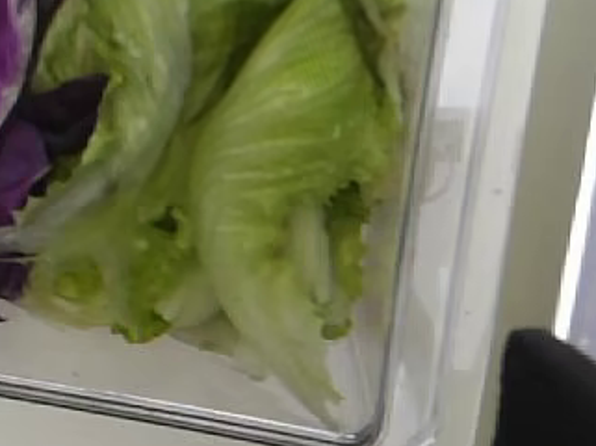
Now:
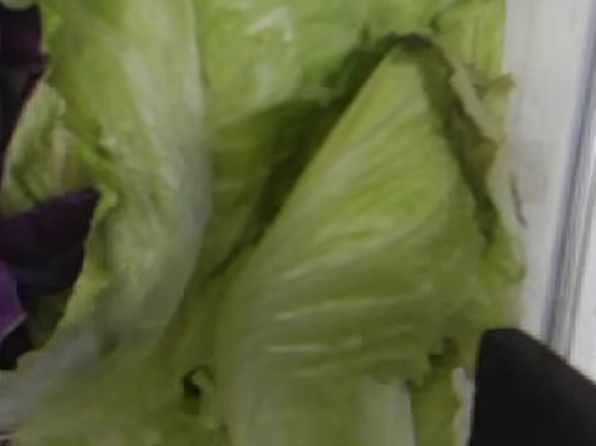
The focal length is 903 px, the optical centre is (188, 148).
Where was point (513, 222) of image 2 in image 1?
[397, 93]
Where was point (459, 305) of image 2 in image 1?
[359, 153]
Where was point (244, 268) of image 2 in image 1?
[210, 118]
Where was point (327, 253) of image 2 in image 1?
[268, 106]
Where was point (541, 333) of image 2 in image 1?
[411, 169]
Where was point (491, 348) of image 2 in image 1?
on the gripper
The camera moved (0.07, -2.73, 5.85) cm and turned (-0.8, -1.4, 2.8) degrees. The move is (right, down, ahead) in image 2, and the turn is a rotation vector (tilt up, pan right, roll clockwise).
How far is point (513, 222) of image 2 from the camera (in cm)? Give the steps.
Match in image 1: (397, 93)
Lens distortion: small
With the camera's turn undone = (397, 93) rotated by (0.8, 1.4, -2.8) degrees = (417, 69)
Disparity in y = 69 - 222 = -153 px
Pixels from centre = 69 - 148 = -79 px
Depth = (focal length * move down - pixels from centre * move ahead) / disparity = (903 * (-2.73) - (-79) * 5.85) / (-153) = (-2465.19 - (-462.15)) / (-153) = -2003.04 / (-153) = 13.1 cm
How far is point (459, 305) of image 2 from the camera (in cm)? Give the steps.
Match in image 1: (359, 153)
Lens distortion: small
With the camera's turn undone = (359, 153) rotated by (0.8, 1.4, -2.8) degrees = (382, 131)
Disparity in y = 131 - 305 = -174 px
Pixels from centre = 131 - 148 = -17 px
Depth = (focal length * move down - pixels from centre * move ahead) / disparity = (903 * (-2.73) - (-17) * 5.85) / (-174) = (-2465.19 - (-99.45)) / (-174) = -2365.74 / (-174) = 13.6 cm
